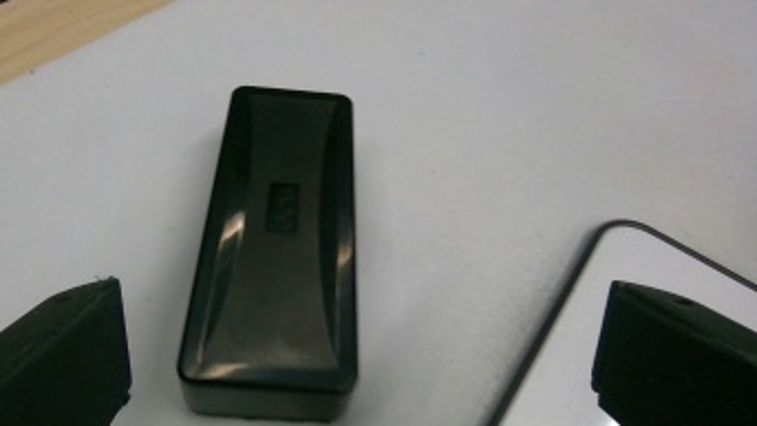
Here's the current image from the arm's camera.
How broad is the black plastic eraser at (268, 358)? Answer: Just about 4.7cm.
